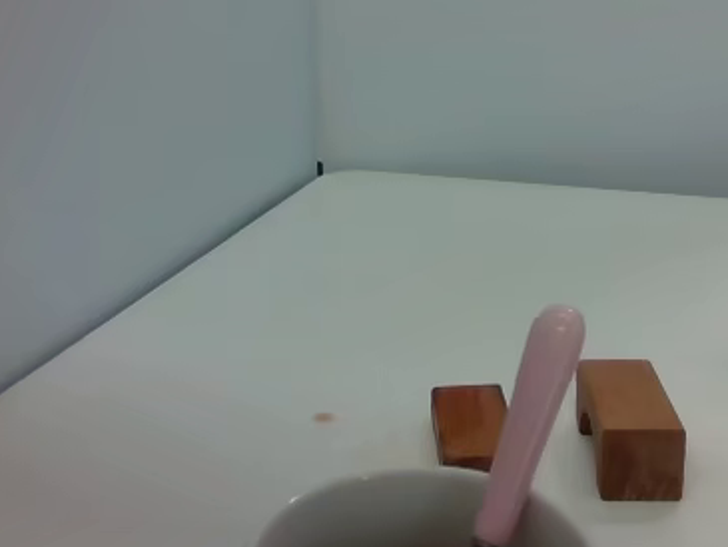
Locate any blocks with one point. (633, 428)
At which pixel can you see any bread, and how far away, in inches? The camera can't see the bread from here.
